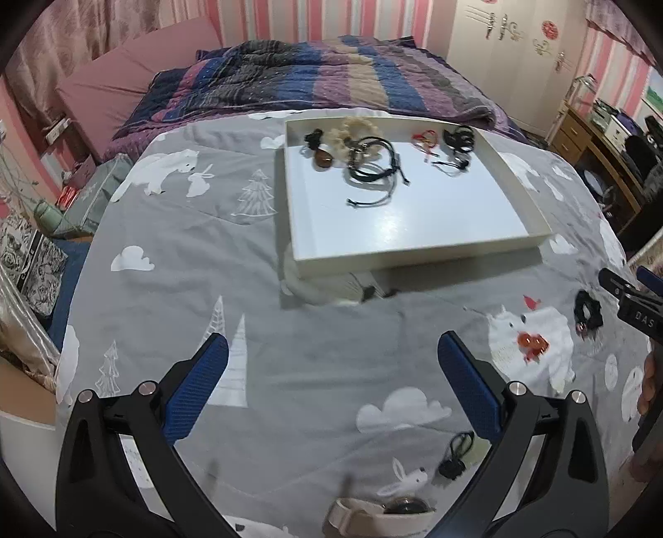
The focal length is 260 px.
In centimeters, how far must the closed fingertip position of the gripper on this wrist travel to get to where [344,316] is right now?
9.1

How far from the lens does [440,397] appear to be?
183mm

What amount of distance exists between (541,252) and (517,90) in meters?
2.70

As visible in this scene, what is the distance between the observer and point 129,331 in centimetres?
19.5

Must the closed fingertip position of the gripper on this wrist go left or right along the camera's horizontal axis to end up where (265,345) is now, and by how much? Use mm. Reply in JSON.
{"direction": "left", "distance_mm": 55}

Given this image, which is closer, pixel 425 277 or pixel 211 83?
pixel 425 277

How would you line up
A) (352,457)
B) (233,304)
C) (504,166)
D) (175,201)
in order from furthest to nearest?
(504,166)
(175,201)
(233,304)
(352,457)

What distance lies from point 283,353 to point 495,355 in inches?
7.86

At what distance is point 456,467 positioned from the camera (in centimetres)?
13.8

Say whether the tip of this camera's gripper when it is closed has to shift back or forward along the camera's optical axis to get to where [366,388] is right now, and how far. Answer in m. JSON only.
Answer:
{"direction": "forward", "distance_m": 0.058}

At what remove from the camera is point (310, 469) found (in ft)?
0.50

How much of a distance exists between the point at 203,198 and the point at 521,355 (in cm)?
40.9

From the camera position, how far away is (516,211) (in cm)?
29.8

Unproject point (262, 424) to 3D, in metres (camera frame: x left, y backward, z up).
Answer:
(0.054, -0.169, -0.128)

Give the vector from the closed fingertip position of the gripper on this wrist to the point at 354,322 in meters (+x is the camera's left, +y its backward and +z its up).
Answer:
(-0.020, -0.087, -0.016)

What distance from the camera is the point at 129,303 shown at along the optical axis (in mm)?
210

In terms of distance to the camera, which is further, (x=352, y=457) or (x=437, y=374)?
(x=437, y=374)

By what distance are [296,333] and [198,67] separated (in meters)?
1.67

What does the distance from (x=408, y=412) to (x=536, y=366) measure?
15.6 cm

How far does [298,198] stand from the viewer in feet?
0.94

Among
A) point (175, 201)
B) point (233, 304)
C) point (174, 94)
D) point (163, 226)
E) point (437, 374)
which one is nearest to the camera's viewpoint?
point (437, 374)

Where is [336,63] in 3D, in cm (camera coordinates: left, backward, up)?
(-3.3, -117.9, 119.8)

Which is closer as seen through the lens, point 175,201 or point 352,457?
point 352,457

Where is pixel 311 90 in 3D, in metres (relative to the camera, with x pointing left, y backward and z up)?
(0.086, -0.926, 0.755)

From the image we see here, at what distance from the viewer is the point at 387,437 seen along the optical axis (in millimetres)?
167

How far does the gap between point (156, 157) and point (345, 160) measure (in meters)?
0.33

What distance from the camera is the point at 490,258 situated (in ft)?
0.84
